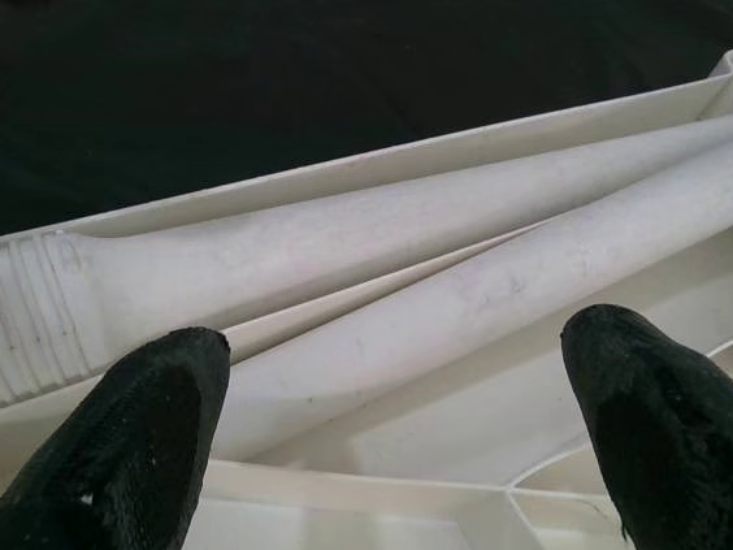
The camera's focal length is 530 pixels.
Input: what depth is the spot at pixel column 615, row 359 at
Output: 83 mm
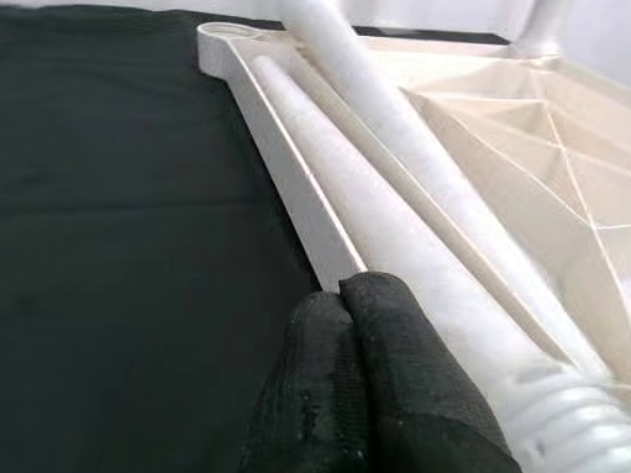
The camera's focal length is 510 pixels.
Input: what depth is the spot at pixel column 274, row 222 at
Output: 247 mm
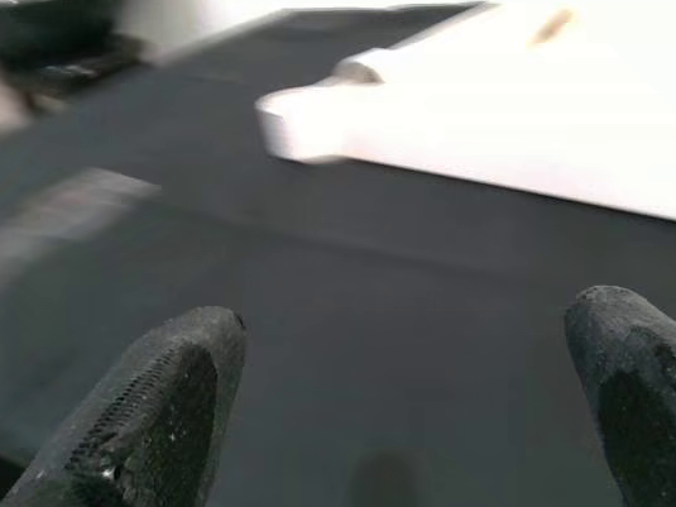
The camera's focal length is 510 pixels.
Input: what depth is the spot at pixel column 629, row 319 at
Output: 80 mm
